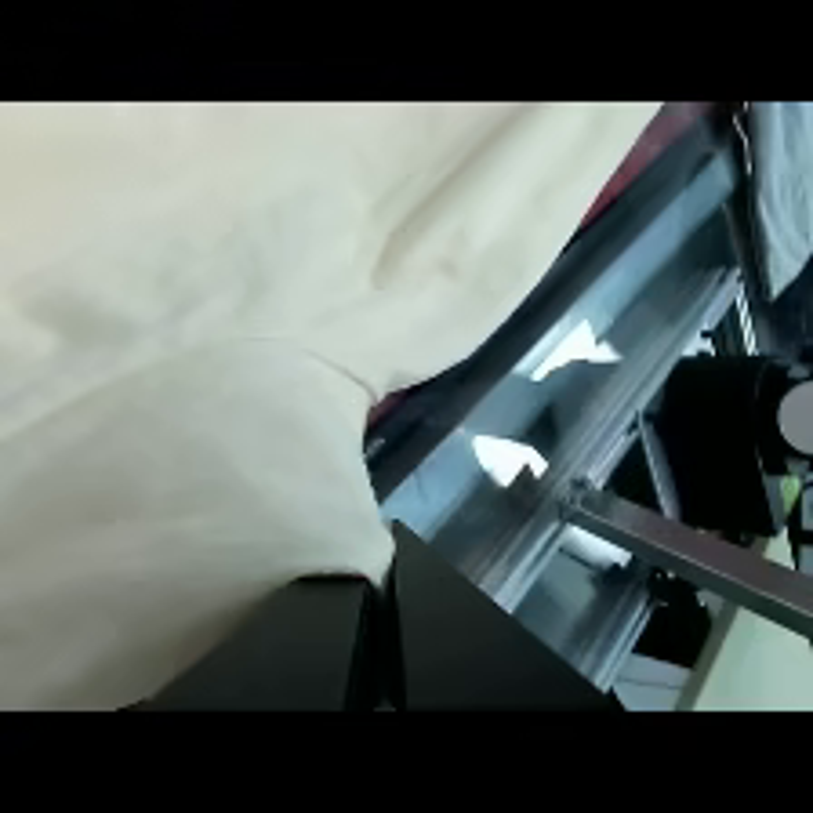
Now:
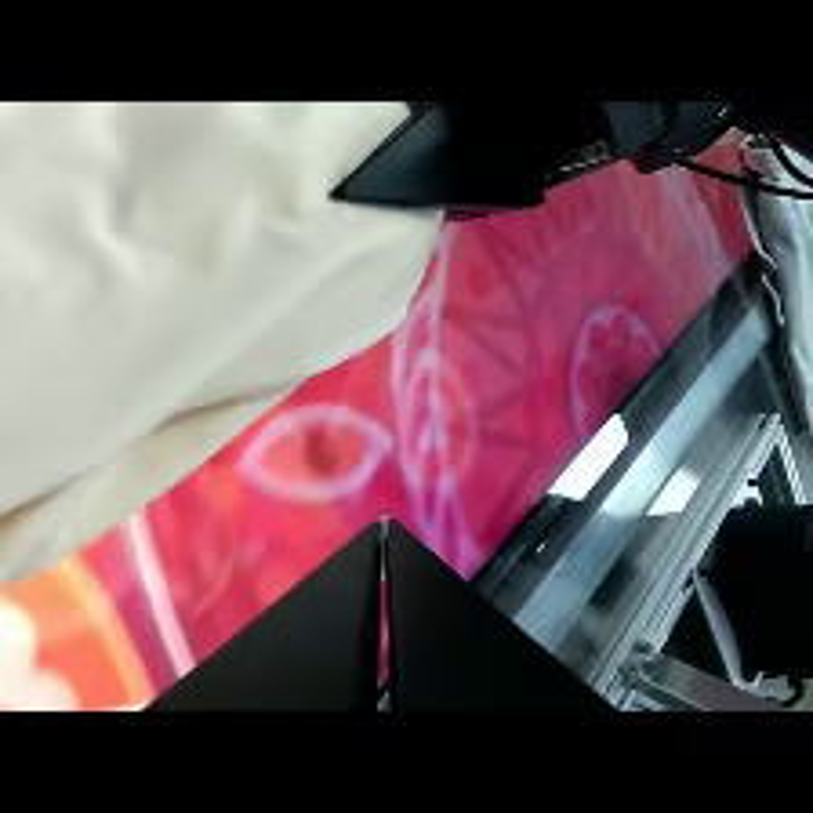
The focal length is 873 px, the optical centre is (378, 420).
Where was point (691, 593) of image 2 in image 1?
[635, 437]
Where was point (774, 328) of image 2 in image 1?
[742, 177]
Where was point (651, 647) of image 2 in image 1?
[590, 483]
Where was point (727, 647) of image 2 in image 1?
[669, 495]
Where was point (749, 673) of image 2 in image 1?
[689, 522]
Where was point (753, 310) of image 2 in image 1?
[720, 155]
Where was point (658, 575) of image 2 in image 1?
[603, 417]
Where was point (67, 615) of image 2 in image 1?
out of view
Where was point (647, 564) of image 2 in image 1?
[592, 405]
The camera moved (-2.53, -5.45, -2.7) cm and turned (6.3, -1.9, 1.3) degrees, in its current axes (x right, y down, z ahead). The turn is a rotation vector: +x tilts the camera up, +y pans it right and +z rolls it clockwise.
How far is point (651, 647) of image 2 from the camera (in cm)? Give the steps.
Same point in image 1: (590, 483)
Lens distortion: small
Without the rotation = (590, 483) rotated by (-6.3, 1.9, -1.3) degrees = (627, 576)
Parallax in y = 576 - 647 = -71 px
Pixels from centre = 576 - 420 = 156 px
Depth = (focal length · move down - pixels from centre · move ahead) / parallax = (873 · (-5.45) - 156 · (-2.7)) / (-71) = (-4757.85 - (-421.2)) / (-71) = -4336.65 / (-71) = 61.1 cm
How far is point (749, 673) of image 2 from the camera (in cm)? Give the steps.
Same point in image 1: (689, 522)
Lens distortion: small
Without the rotation = (689, 522) rotated by (-6.3, 1.9, -1.3) degrees = (732, 615)
Parallax in y = 615 - 673 = -58 px
Pixels from centre = 615 - 420 = 195 px
Depth = (focal length · move down - pixels from centre · move ahead) / parallax = (873 · (-5.45) - 195 · (-2.7)) / (-58) = (-4757.85 - (-526.5)) / (-58) = -4231.35 / (-58) = 73.0 cm
